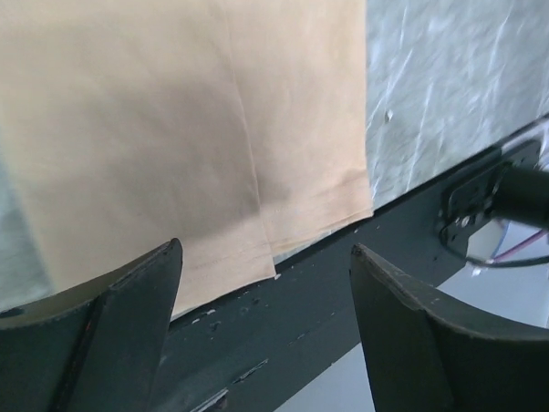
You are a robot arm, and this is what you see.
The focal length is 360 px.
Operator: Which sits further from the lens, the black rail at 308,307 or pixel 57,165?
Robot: The black rail at 308,307.
